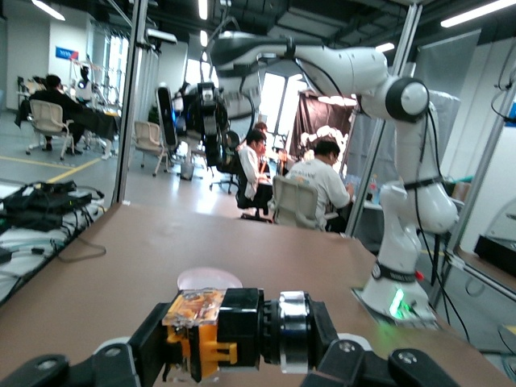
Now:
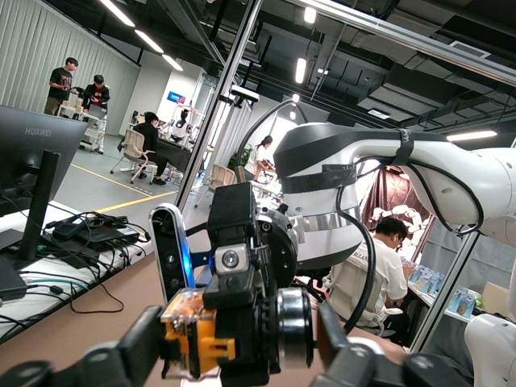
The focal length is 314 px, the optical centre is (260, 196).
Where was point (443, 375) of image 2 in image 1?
on the gripper
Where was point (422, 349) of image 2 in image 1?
[352, 235]
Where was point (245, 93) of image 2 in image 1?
[161, 36]
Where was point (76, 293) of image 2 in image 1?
[57, 249]
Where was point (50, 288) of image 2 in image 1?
[31, 250]
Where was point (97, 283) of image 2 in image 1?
[71, 240]
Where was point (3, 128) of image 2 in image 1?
out of view
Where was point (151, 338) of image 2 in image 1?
on the gripper
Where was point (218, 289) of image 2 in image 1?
moved
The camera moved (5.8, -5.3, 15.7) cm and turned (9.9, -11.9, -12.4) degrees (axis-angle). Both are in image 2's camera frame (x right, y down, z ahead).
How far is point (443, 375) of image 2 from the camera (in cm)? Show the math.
Same point in image 1: it moves with the camera, so can't triangulate
Depth ≈ 9.3 cm
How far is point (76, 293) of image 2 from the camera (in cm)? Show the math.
Same point in image 1: (57, 249)
Lens distortion: small
With the camera's turn undone = (57, 249) rotated by (-9.9, 11.9, 12.4) degrees = (123, 262)
Parallax in x = 123 − 76 = 47 px
Pixels from centre = 123 − 260 = -137 px
Depth = (focal length × move right − pixels from centre × move ahead) ÷ parallax = (314 × 5.8 − (-137) × 15.7) ÷ 47 = (1821.2 − (-2150.9)) ÷ 47 = 3972.1 ÷ 47 = 84.5 cm
